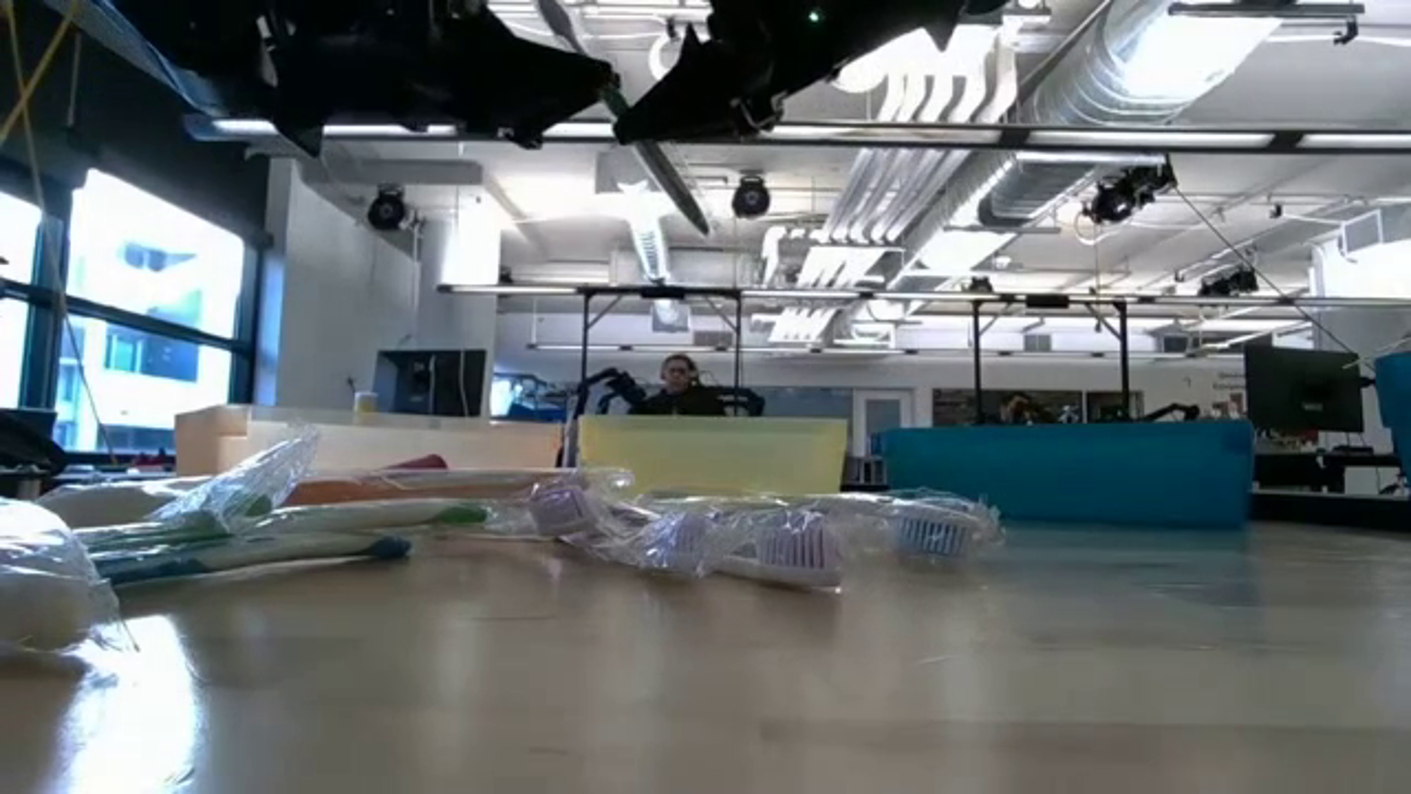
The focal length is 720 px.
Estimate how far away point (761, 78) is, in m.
0.37
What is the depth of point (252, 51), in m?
0.43
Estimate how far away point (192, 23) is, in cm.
41.0
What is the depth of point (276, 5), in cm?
43.5
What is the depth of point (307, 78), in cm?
44.6
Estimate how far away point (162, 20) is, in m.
0.41
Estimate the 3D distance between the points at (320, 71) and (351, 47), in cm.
2.5
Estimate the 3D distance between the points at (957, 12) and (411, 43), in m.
0.30
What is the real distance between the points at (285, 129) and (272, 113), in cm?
2.0
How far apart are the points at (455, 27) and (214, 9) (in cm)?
14.0
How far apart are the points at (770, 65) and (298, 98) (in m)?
0.30
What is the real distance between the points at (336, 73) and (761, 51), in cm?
26.8
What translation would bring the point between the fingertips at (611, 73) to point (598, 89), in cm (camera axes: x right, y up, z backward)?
-1.0, -0.4, -1.3
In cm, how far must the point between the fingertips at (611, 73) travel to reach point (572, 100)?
3.5
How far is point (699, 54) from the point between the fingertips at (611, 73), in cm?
6.5
